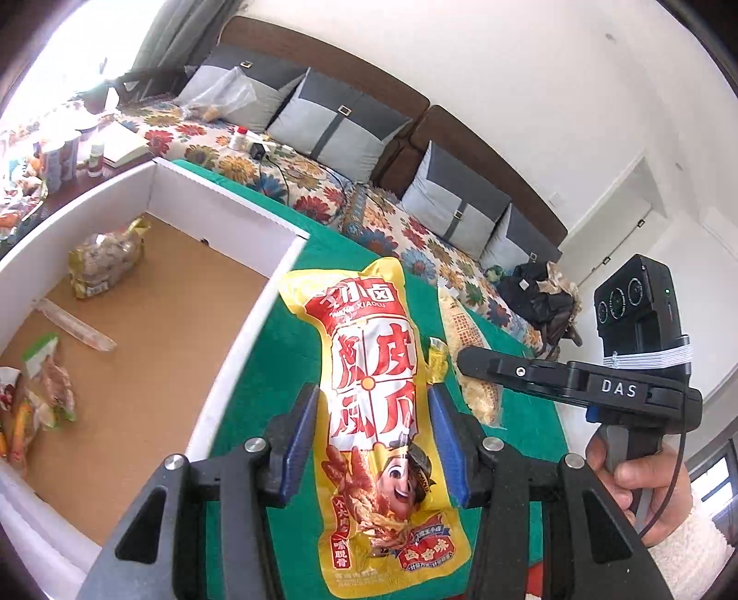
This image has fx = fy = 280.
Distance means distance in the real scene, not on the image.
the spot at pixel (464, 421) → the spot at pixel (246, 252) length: 43.1 centimeters
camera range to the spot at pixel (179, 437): 23.2 centimeters
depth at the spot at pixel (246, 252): 42.2 centimeters
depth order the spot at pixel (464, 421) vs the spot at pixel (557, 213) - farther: the spot at pixel (557, 213)
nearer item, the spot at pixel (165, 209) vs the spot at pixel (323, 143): the spot at pixel (165, 209)
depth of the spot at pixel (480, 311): 119.5 centimeters
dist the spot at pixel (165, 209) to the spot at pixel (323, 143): 99.8 centimeters
